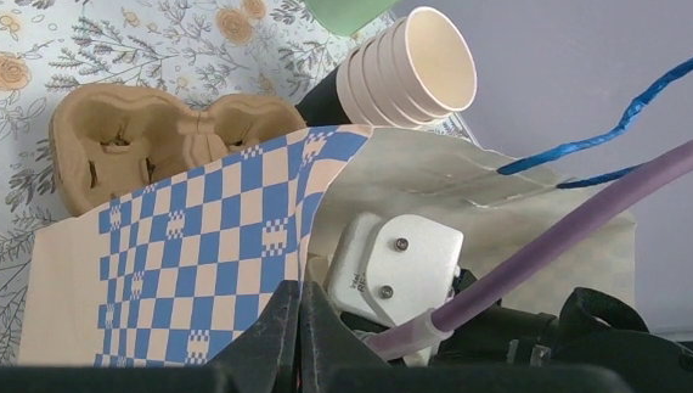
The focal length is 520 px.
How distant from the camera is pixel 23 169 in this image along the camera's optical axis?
0.358 metres

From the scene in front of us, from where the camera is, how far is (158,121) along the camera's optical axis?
394 millimetres

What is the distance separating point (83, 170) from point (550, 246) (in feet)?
0.992

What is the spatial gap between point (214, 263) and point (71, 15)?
33.4cm

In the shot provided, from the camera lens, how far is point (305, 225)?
164mm

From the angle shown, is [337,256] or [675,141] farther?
[675,141]

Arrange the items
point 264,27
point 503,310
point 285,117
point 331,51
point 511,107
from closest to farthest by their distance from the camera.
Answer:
point 503,310
point 285,117
point 264,27
point 331,51
point 511,107

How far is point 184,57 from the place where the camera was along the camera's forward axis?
0.476 metres

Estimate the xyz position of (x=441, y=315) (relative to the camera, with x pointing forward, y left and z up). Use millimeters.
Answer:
(160, -29, -36)

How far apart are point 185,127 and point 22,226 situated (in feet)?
0.446

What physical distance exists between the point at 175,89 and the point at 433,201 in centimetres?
29.5

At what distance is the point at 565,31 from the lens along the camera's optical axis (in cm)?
70.2

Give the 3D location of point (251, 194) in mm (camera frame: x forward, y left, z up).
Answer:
(186, 34, 1)

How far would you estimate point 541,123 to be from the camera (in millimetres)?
789

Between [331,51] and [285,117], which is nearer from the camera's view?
[285,117]

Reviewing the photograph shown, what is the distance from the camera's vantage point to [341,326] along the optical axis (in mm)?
105

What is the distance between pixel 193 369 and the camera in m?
0.033

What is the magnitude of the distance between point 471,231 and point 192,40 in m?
0.333

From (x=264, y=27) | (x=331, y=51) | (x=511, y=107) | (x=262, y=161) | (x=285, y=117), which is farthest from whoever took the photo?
(x=511, y=107)

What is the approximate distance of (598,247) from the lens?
0.300 meters

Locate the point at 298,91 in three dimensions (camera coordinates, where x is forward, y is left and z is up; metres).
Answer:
(0.561, 0.052, 0.111)

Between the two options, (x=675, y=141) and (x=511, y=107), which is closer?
(x=675, y=141)

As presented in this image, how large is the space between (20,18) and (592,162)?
0.734 metres
